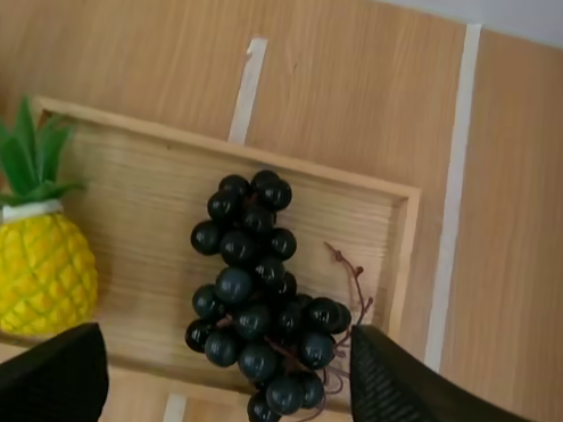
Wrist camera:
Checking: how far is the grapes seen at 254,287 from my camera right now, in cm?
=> About 25.0 centimeters.
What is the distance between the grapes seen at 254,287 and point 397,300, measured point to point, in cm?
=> About 10.0 centimeters.
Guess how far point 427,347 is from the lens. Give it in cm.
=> About 30.8 centimeters.
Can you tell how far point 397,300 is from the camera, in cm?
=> About 28.7 centimeters.
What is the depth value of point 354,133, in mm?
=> About 330 millimeters.
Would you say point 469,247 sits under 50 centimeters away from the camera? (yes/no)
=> Yes.
